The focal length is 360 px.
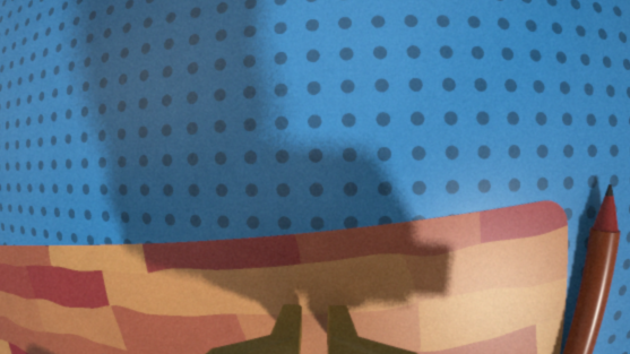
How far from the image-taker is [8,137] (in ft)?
0.544

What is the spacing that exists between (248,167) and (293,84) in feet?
0.124

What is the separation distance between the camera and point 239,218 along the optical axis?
5.64 inches

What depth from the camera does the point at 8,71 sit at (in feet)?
0.539

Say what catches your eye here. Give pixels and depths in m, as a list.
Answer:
- marker (593, 287): 0.110 m

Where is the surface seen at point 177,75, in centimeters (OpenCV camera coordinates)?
(-6.1, -4.4, 14.4)

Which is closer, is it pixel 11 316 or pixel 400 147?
pixel 400 147

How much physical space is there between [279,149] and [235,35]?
0.052 metres

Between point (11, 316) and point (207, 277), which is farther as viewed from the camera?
point (11, 316)

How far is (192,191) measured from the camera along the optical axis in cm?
14.6

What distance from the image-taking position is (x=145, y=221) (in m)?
0.151

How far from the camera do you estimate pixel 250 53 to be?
0.139 metres

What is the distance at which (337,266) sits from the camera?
13.8 centimetres

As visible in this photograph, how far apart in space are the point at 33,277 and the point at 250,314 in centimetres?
14.9

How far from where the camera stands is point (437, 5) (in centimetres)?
12.6

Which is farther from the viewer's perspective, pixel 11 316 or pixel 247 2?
pixel 11 316

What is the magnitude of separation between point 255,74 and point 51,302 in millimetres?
182

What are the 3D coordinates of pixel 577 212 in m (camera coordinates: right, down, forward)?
(0.110, 0.016, 0.121)
